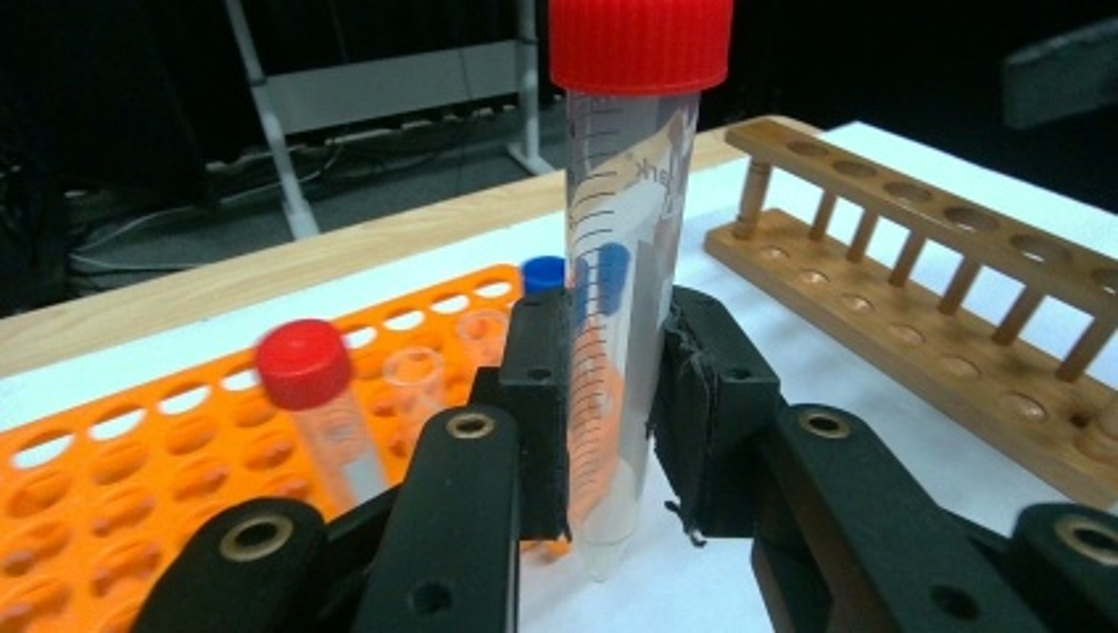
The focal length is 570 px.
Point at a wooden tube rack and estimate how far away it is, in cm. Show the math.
Pixel: (1019, 394)
Opposite edges: (885, 370), (991, 212)
Size in pixels = √((991 - 885)² + (370 - 212)²) = 190 px
Real size ≈ 8.8 cm
Depth = focal length · real size / size in pixels = 570 · 8.8 / 190 = 26.4 cm
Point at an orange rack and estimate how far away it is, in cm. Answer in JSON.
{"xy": [122, 468], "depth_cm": 19.9}
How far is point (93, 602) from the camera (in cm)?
16.1
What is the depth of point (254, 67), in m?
1.371
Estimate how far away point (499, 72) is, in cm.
173.6
